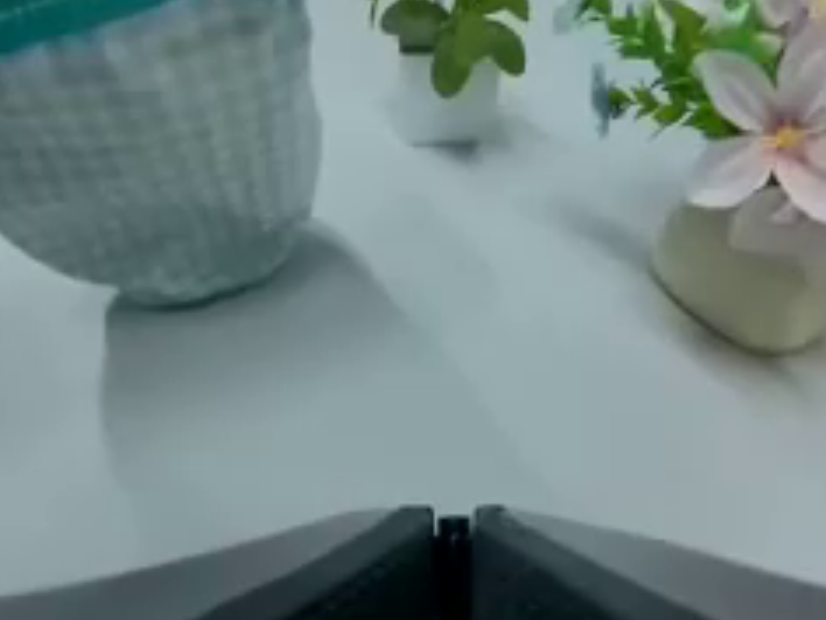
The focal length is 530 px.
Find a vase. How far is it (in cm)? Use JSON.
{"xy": [428, 120], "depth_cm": 34.6}
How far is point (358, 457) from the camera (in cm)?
18.6
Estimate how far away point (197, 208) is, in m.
0.180
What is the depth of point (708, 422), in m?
0.205
